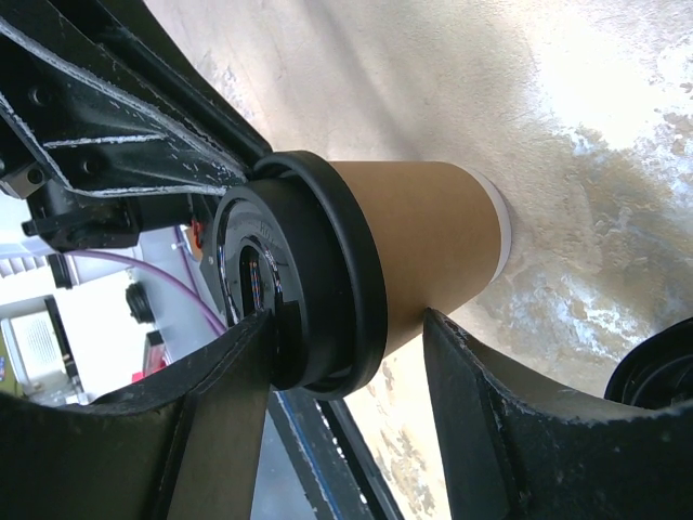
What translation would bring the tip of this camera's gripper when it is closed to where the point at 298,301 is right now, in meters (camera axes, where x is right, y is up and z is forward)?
(-0.014, 0.008, -0.030)

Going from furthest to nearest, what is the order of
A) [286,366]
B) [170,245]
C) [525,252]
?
[170,245]
[525,252]
[286,366]

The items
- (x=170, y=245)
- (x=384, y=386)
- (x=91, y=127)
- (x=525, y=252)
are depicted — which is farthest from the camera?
(x=170, y=245)

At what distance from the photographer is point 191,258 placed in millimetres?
543

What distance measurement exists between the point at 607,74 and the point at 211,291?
45.8cm

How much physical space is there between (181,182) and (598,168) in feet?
0.502

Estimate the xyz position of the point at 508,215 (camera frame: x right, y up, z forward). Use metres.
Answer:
(0.065, 0.022, 0.180)

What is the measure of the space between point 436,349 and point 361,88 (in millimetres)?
162

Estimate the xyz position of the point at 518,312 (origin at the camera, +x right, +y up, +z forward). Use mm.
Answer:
(73, -20, 189)

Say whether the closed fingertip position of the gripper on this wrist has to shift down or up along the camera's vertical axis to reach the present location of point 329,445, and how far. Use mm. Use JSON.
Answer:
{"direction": "down", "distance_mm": 137}

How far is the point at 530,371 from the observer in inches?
3.54

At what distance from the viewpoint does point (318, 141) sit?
0.275 metres

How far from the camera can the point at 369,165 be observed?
0.150 meters

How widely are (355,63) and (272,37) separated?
0.305ft

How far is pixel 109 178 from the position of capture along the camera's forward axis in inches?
6.68

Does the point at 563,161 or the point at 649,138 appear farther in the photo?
the point at 563,161

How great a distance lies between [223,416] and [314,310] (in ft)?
0.125

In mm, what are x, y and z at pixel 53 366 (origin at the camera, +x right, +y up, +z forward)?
(-1491, -494, 2081)

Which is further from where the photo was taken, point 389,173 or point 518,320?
point 518,320

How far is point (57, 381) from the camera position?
2074 mm

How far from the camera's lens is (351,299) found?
12.2 cm

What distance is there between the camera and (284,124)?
0.303m

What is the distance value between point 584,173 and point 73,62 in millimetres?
173

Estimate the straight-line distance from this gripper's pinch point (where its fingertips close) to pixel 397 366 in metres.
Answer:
0.132

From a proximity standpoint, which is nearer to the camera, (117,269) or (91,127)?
(91,127)

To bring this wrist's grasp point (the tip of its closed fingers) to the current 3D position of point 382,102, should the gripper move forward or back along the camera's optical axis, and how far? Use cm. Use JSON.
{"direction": "forward", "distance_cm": 7.3}

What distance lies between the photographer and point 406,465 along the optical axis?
0.290 metres
